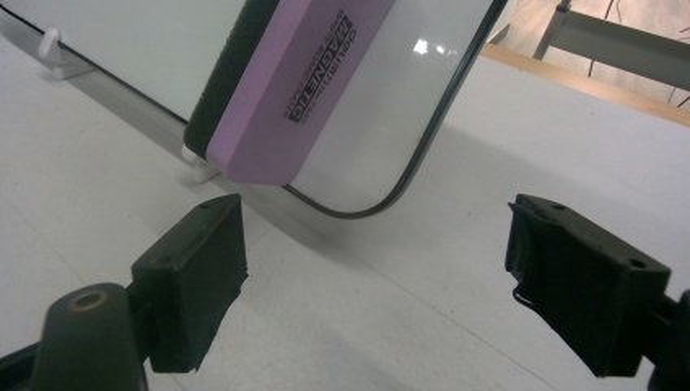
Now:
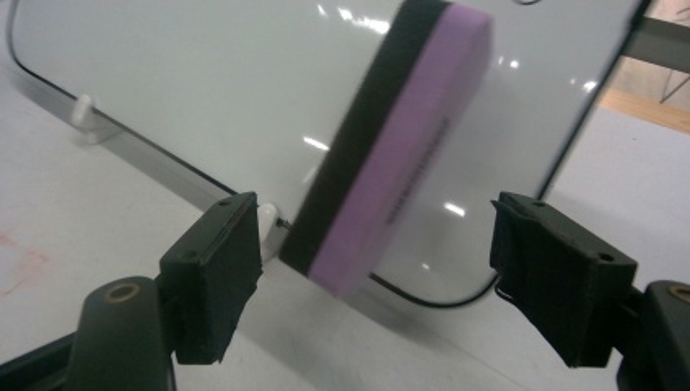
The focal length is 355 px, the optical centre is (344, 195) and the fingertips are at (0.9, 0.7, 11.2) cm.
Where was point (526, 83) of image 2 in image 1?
out of view
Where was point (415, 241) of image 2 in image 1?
[331, 153]
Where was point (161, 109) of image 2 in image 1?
[120, 40]
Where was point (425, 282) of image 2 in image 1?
[336, 192]
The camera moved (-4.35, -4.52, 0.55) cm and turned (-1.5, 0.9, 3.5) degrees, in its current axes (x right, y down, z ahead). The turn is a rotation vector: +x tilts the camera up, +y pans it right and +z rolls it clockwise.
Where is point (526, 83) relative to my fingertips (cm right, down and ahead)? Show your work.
Same point in image 1: out of view, so can't triangulate
Depth by eye ≈ 14.4 cm
Right of the camera = (x - centre x) × depth / focal length = (526 - 344) × 14.4 / 355 = 7.4 cm
Down from the camera = (y - centre y) × depth / focal length = (83 - 195) × 14.4 / 355 = -4.5 cm
Offset = (right, down, depth) - fingertips = (7.4, -4.5, 14.4) - (0.9, 0.7, 11.2) = (6.5, -5.2, 3.2) cm
Between the fingers? no
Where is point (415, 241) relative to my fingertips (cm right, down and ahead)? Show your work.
Same point in image 1: (331, 153)
Lens distortion: small
Without the rotation = (331, 153) rotated by (1.5, -0.9, -3.5) degrees = (323, 145)
Shift in y = 145 - 241 = -96 px
Pixels from centre = 145 - 195 = -50 px
Depth = (focal length × move down - pixels from centre × move ahead) / shift = (355 × (-4.52) - (-50) × 0.55) / (-96) = (-1604.6 - (-27.5)) / (-96) = -1577.1 / (-96) = 16.4 cm
Right of the camera = (x - centre x) × depth / focal length = (415 - 344) × 16.4 / 355 = 3.3 cm
Down from the camera = (y - centre y) × depth / focal length = (241 - 195) × 16.4 / 355 = 2.1 cm
Offset = (right, down, depth) - fingertips = (3.3, 2.1, 16.4) - (0.9, 0.7, 11.2) = (2.4, 1.4, 5.2) cm
Between the fingers? no
